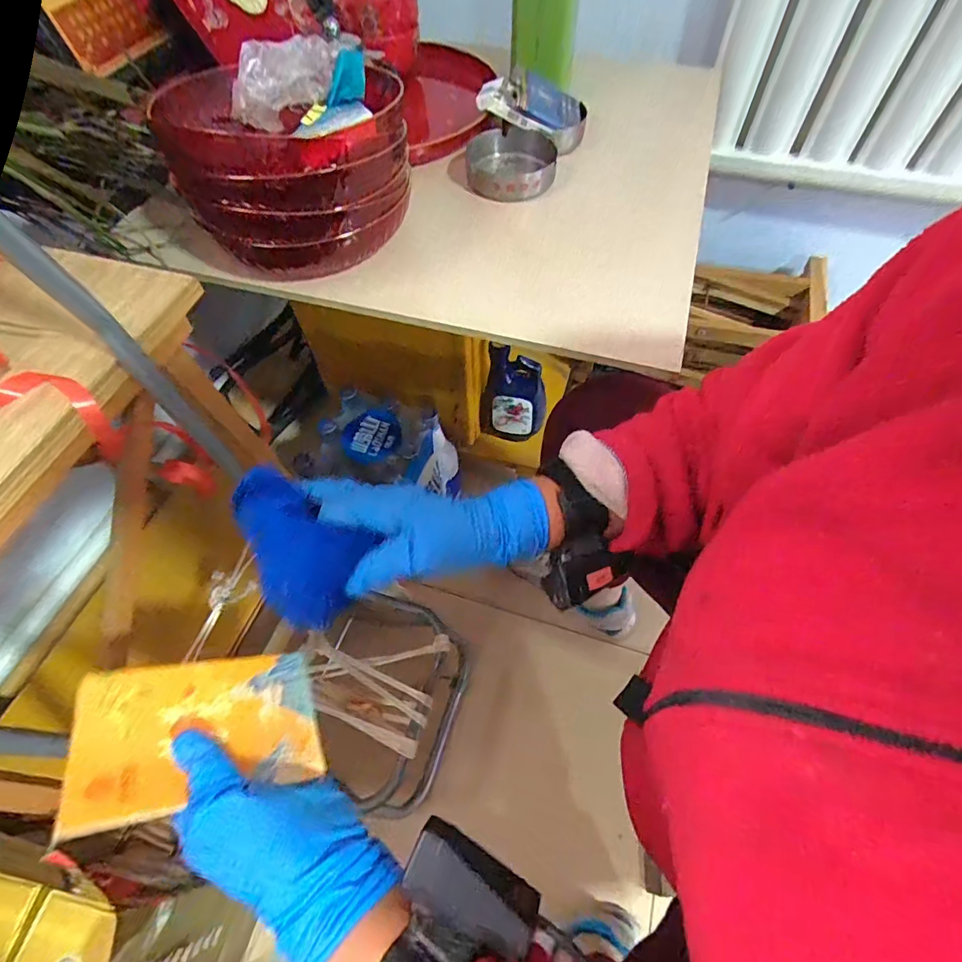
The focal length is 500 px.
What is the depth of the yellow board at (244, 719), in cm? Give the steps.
Edge pixels: (65, 765), (313, 705)
True size ≈ 16.4 cm
Apparent size = sqrt((313 - 65)^2 + (765 - 705)^2) = 255 px
Depth = focal length * true size / apparent size = 500 * 16.4 / 255 = 32.2 cm
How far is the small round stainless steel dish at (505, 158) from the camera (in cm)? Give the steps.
Edge pixels: (464, 162), (557, 162)
True size ≈ 10.5 cm
Apparent size = 557 - 464 = 93 px
Depth = focal length * true size / apparent size = 500 * 10.5 / 93 = 56.5 cm
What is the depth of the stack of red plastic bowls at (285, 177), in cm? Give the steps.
Edge pixels: (148, 126), (406, 126)
True size ≈ 23.6 cm
Apparent size = 406 - 148 = 258 px
Depth = focal length * true size / apparent size = 500 * 23.6 / 258 = 45.7 cm
